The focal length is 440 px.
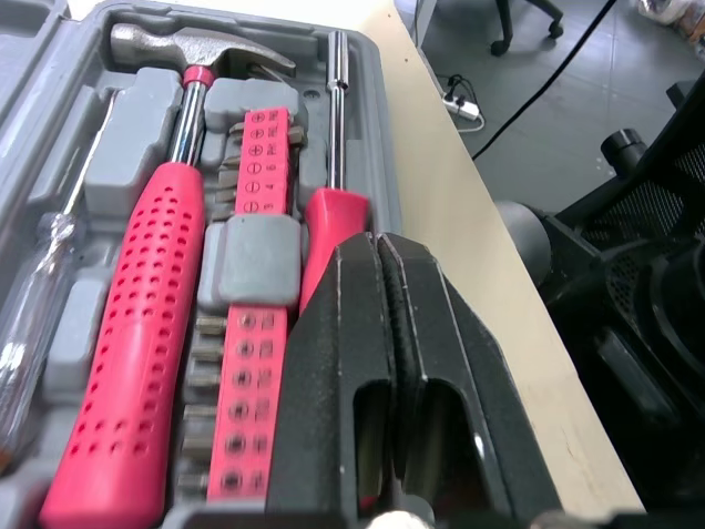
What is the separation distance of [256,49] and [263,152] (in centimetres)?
6.0

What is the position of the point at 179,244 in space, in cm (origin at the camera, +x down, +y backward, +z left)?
(-0.6, -12.1, 4.8)

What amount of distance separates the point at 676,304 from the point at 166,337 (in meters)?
0.224

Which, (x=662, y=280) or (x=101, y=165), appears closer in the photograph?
(x=101, y=165)

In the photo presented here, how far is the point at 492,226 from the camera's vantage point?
0.621 ft

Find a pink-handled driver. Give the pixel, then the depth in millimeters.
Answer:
[331,220], 127 millimeters

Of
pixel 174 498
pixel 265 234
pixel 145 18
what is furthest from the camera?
pixel 145 18

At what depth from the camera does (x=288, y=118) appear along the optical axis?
0.152 m

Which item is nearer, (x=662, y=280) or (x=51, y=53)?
(x=51, y=53)

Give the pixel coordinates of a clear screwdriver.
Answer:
(42,286)

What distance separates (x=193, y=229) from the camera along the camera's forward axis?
12.7 centimetres

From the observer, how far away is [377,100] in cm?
17.0

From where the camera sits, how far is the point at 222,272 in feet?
0.388

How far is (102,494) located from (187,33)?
16.3 cm

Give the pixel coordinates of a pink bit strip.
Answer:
(258, 319)

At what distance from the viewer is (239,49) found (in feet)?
0.564

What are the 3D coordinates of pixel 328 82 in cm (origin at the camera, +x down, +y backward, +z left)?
(-7.1, -17.0, 0.9)

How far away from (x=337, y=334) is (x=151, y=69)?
147 millimetres

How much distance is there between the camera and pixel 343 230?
126 millimetres

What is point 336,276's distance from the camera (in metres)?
0.075

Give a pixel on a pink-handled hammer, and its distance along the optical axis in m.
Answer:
(143, 332), 0.105 m
